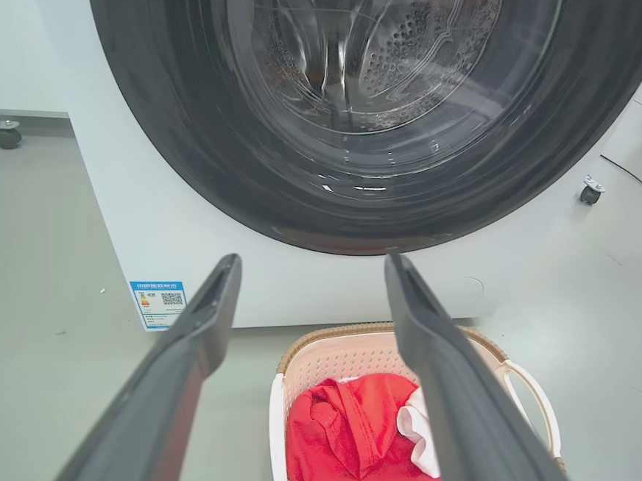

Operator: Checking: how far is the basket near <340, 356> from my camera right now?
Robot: around 0.478 metres
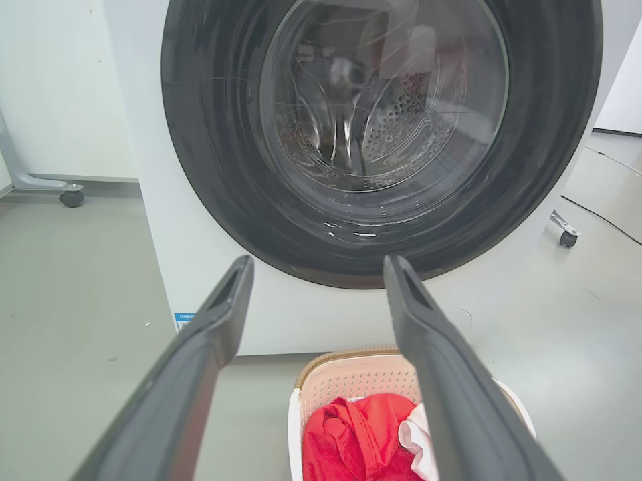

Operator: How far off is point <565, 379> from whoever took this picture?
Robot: around 0.725 metres
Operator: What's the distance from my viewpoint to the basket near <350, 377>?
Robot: around 0.505 metres
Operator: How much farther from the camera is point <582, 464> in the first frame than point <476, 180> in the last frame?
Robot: 0.086 metres
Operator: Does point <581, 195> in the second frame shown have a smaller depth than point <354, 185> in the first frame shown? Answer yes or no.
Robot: no
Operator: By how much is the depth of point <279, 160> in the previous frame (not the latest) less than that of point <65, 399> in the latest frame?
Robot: 0.101 metres
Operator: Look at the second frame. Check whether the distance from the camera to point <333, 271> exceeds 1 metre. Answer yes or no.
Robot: no
